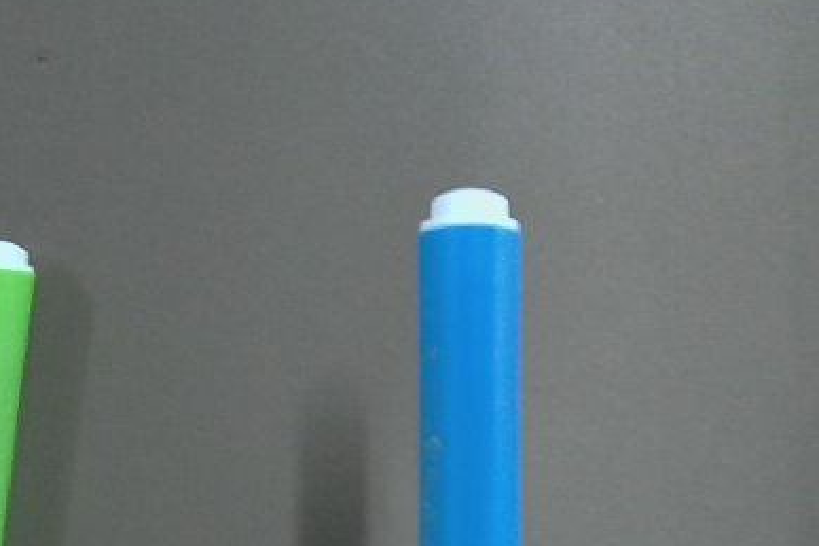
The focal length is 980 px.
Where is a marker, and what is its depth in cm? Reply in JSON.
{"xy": [470, 233], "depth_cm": 14.0}
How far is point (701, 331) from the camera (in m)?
0.225
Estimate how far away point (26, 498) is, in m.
0.215
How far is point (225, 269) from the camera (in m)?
0.219
